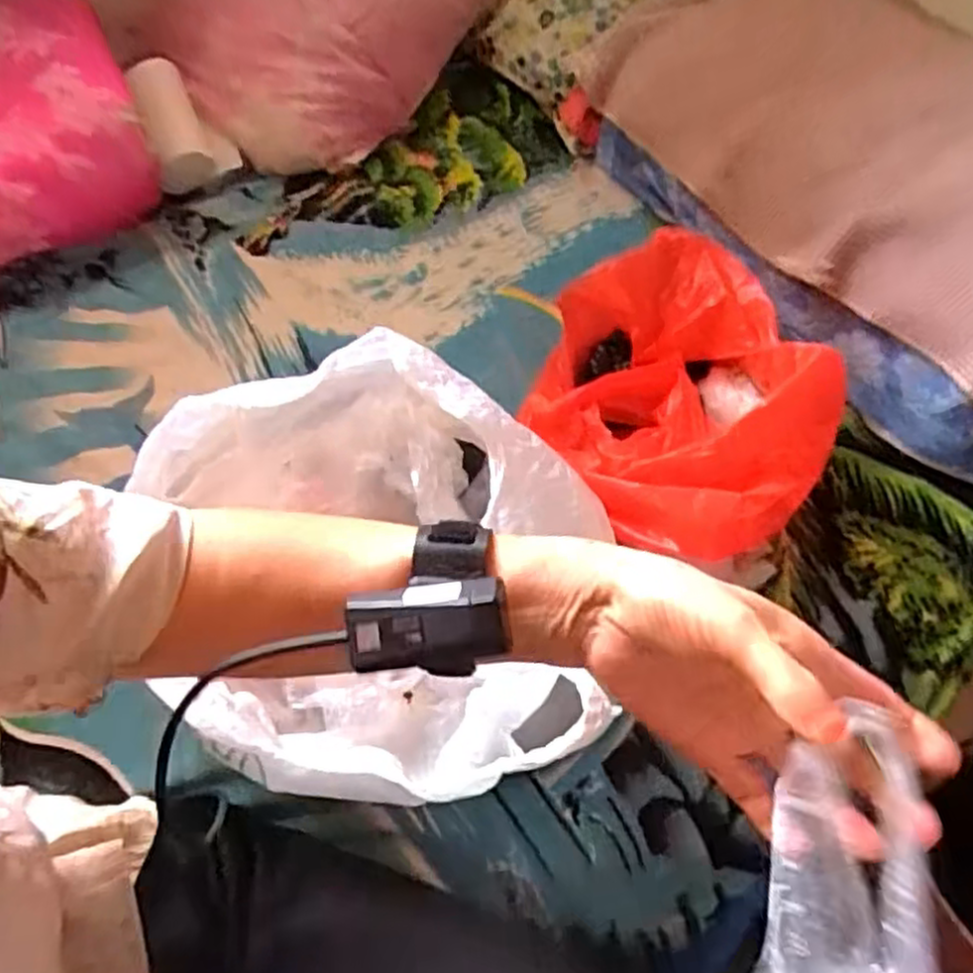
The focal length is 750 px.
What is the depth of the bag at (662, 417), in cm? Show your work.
Endpoints: (560, 292), (795, 512)
Actual size ≈ 28.5 cm
Size in pixels = √((795 - 560)² + (512 - 292)²) = 322 px
Depth = focal length × actual size / size in pixels = 750 × 28.5 / 322 = 66.4 cm
